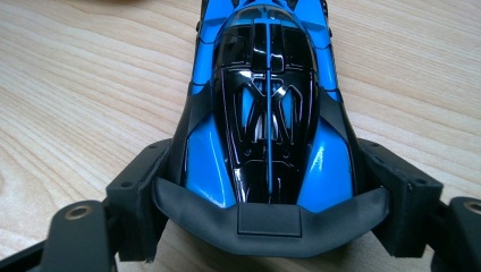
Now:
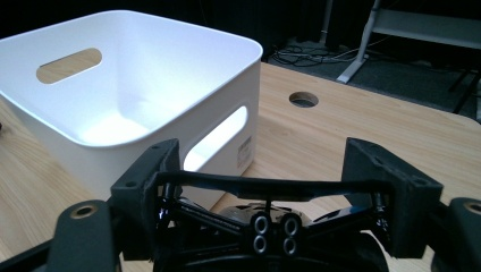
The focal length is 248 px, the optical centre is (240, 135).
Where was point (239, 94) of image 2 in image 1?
out of view
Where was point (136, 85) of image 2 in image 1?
out of view
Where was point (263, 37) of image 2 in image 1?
out of view
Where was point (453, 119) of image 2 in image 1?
out of view
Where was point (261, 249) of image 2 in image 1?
moved
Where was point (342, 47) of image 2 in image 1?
out of view
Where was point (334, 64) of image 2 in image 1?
out of view
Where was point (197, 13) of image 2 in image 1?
out of view
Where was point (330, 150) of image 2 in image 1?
out of view
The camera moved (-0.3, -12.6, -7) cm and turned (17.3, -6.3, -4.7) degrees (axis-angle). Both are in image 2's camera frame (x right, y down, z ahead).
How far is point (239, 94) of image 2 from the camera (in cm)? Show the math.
Match in image 1: out of view, so can't triangulate
Estimated depth ≈ 20.4 cm
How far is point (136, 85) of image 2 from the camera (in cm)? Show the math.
Match in image 1: out of view, so can't triangulate
Estimated depth ≈ 38.6 cm
